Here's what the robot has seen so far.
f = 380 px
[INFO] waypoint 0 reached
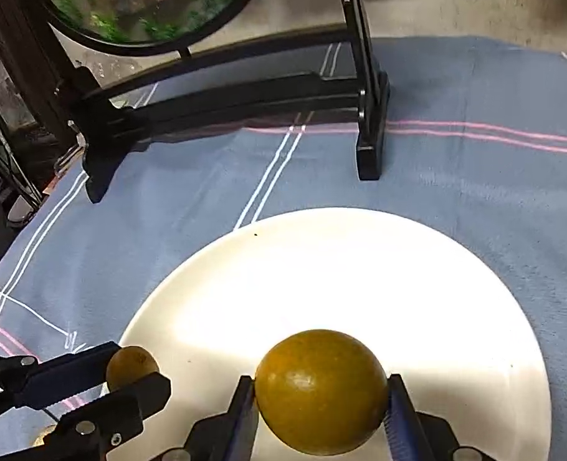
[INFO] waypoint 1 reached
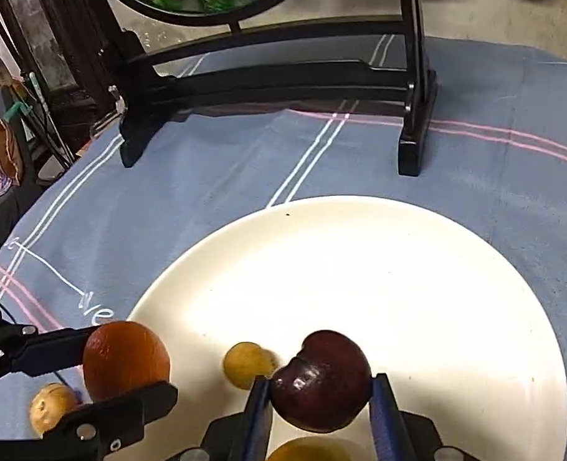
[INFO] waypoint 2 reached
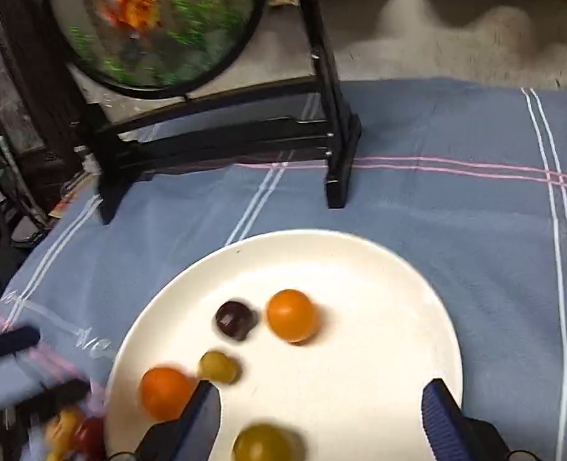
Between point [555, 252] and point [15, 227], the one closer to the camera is point [555, 252].
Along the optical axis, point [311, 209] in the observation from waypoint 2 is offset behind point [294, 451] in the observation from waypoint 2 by 176mm.
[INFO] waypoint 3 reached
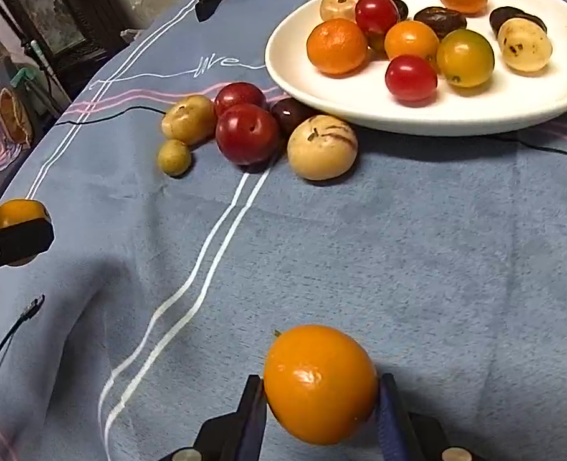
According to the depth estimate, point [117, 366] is 194mm from the camera.
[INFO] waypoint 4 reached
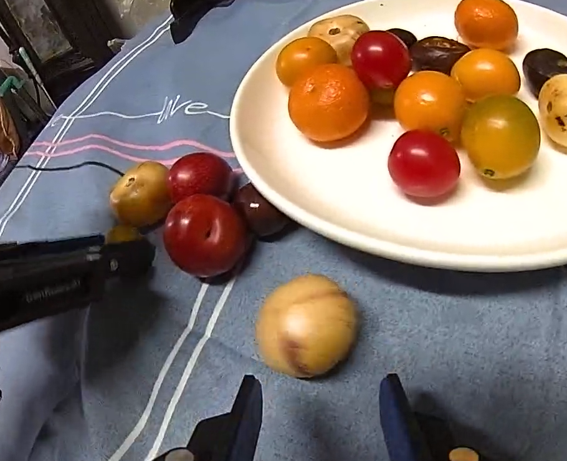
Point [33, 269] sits 121mm from the camera.
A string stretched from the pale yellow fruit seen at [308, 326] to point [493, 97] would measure 128mm.
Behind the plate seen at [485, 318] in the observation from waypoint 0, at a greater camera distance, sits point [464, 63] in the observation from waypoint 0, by 184mm.
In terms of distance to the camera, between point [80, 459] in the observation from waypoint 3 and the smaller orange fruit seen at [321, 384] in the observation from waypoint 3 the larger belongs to point [80, 459] in the observation from waypoint 3.
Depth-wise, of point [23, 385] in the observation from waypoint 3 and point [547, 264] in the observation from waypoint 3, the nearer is point [547, 264] in the observation from waypoint 3.
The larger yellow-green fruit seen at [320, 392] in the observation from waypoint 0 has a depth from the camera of 97mm.
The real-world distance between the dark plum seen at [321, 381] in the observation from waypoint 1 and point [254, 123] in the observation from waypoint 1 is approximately 345mm.
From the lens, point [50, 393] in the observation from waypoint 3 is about 205mm away.
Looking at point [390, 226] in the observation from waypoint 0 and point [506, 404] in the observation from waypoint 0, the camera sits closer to point [506, 404] in the observation from waypoint 0.
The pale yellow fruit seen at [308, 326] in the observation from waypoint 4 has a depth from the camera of 131mm.
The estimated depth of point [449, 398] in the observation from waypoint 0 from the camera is 170mm.
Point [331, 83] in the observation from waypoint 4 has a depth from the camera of 188mm.
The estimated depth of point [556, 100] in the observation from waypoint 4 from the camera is 144mm.
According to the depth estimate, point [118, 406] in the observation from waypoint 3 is 164mm from the camera.
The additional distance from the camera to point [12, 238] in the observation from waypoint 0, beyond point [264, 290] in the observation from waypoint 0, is 1377mm.
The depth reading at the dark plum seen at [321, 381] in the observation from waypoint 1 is 102mm.
